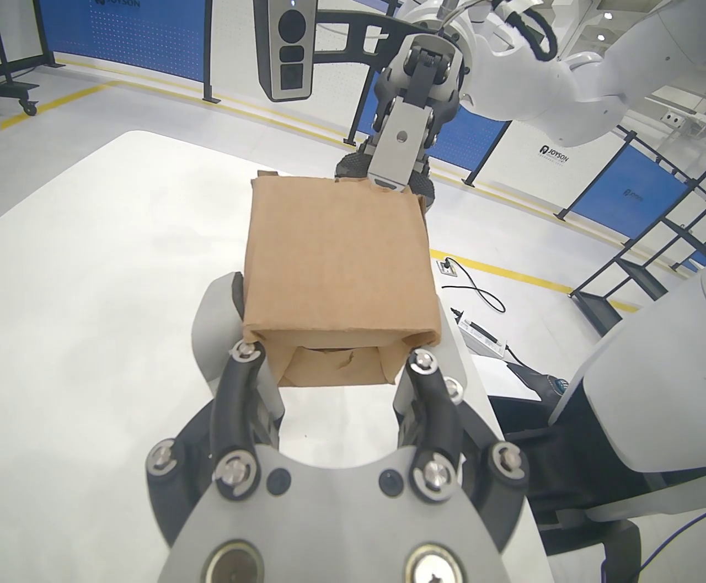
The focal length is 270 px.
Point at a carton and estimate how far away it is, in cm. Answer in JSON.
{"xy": [336, 260], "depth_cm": 10.4}
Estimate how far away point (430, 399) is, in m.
0.077
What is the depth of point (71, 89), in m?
1.883
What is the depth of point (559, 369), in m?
1.364
